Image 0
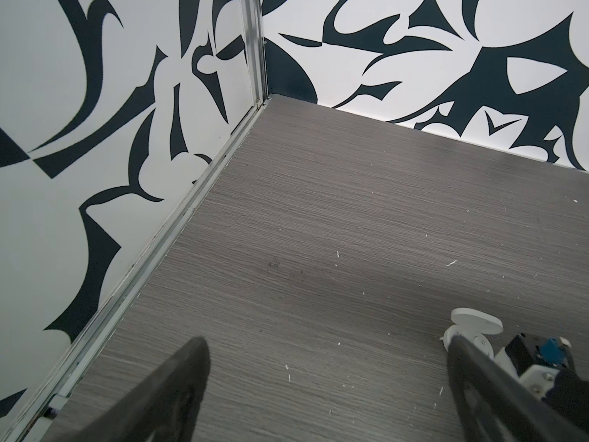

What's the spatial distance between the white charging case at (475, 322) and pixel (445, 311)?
Close to 44 mm.
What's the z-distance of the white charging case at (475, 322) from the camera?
It's 294 mm away.
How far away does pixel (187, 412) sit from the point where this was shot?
90 mm, roughly.
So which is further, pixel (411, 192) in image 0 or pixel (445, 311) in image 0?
Farther: pixel (411, 192) in image 0
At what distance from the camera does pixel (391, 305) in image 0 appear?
It's 344 mm away.
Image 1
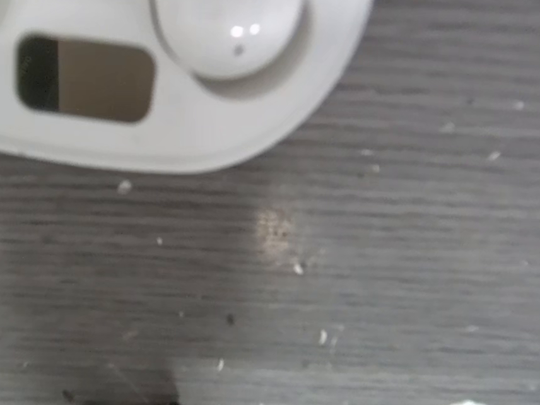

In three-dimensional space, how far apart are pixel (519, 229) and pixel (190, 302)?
About 60 mm, straight-line.
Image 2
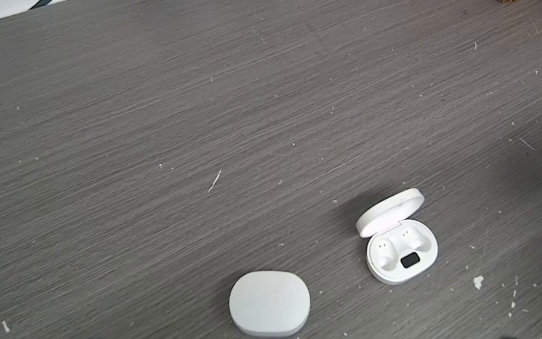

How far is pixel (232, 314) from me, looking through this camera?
About 293 mm from the camera.
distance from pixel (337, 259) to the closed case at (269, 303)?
My estimate is 73 mm.
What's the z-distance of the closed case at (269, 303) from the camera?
It's 295 mm away.
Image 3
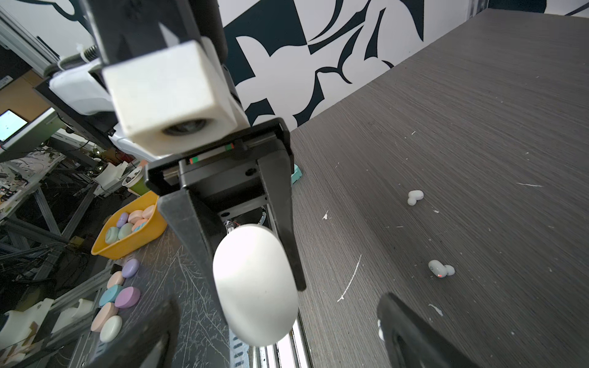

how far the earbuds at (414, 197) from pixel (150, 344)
Looks like 380 mm.
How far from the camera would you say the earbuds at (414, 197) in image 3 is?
340 mm from the camera.
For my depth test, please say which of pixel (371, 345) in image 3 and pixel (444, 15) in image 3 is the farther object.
That's pixel (444, 15) in image 3.
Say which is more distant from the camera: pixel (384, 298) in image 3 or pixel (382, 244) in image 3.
It would be pixel (382, 244) in image 3.
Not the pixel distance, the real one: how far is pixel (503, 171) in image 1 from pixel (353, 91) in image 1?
It's about 31 mm.
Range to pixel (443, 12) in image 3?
594 mm.
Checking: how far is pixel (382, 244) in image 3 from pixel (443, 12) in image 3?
About 690 mm, straight-line.
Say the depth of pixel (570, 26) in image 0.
Looks like 375 mm.
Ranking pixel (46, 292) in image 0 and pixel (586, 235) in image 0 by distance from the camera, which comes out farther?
Farther: pixel (586, 235) in image 0
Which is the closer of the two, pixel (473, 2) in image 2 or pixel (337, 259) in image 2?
Pixel (337, 259) in image 2 is in front.
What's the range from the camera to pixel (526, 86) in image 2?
That's 416 mm.
